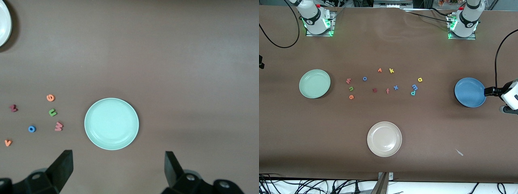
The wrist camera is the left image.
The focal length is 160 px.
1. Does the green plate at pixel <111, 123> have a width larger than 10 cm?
Yes
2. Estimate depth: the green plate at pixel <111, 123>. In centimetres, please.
Around 59.0 cm
